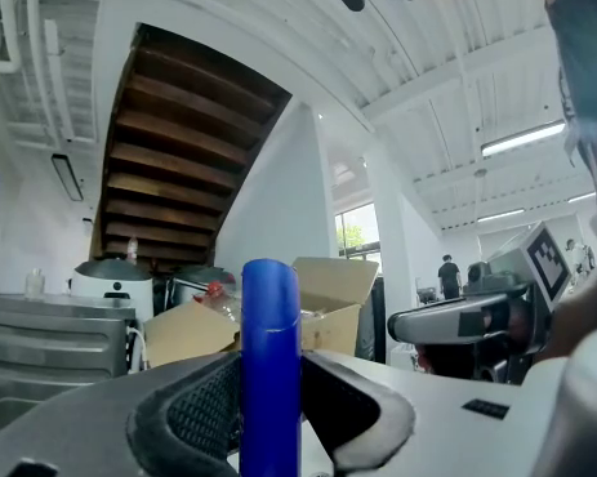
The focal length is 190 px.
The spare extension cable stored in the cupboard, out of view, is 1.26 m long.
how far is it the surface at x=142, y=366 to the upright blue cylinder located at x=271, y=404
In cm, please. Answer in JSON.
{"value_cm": 58.4}
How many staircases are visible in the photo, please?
There is one staircase visible.
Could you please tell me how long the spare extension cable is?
1.26 m
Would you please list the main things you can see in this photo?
In view are a blue cylindrical object, gripper fingers, an open cardboard box, a wooden staircase, ceiling lights, a robot arm, a window and a person in dark clothing.
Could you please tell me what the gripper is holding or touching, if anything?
The gripper is holding an upright blue cylindrical object between its fingers.
